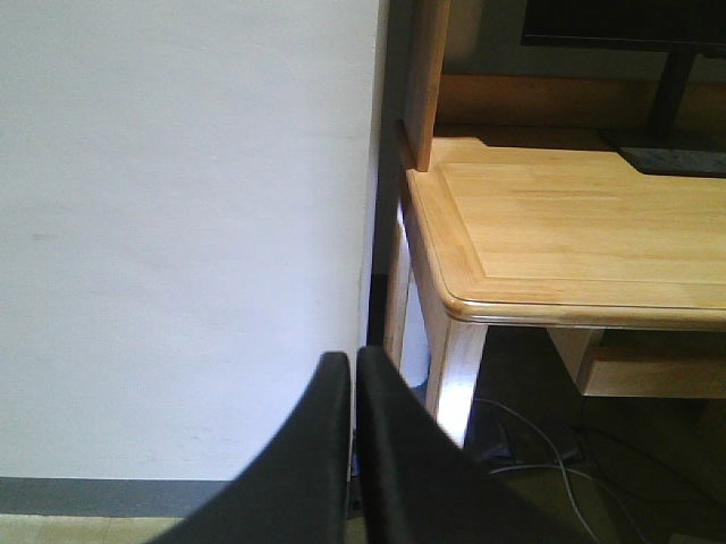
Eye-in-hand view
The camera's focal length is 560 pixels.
[request] Okay, the surface at [473, 219] versus the surface at [65, 256]: which one's closer to the camera?
[reply] surface at [473, 219]
[request] What depth does the camera see the surface at [207, 332] at in centimetres? Round it.
[reply] 88
[request] Taking the surface at [154, 258] as the reference, how far behind it is the surface at [693, 495] in depth in centimetres? Round it.
[reply] 30
[request] What's the 3D distance the surface at [272, 27] to the surface at [65, 256] in centimetres? Round it.
[reply] 44
[request] Which is nearer to the camera, would you say: the surface at [272, 27] or the surface at [563, 290]?
[reply] surface at [563, 290]
[request] Any idea how far the surface at [563, 290] is from the surface at [154, 258] in centimetres? Round it.
[reply] 56
